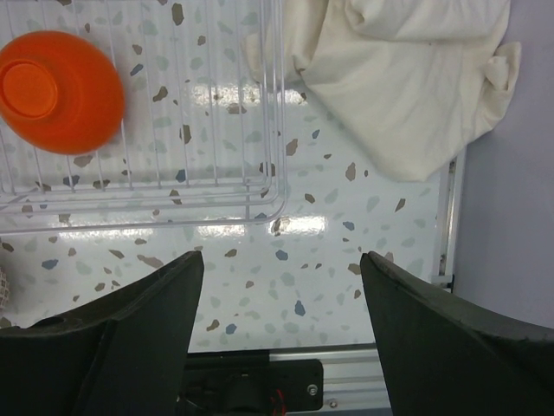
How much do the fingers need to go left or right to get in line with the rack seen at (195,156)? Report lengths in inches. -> 3.8 in left or so.
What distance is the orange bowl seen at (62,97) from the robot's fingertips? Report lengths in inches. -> Something like 10.0 in.
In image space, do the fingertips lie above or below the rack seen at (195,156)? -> In the image, the fingertips are below the rack seen at (195,156).
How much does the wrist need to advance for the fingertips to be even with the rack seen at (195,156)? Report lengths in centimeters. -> About 20.7 cm.
